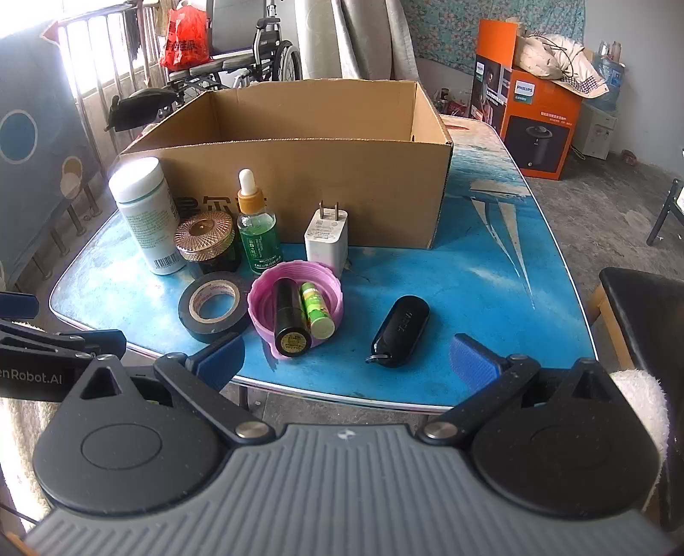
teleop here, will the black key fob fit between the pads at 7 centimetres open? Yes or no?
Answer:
yes
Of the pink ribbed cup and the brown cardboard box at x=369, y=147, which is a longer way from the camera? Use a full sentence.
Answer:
Measured from the camera, the farther of the pink ribbed cup and the brown cardboard box at x=369, y=147 is the pink ribbed cup.
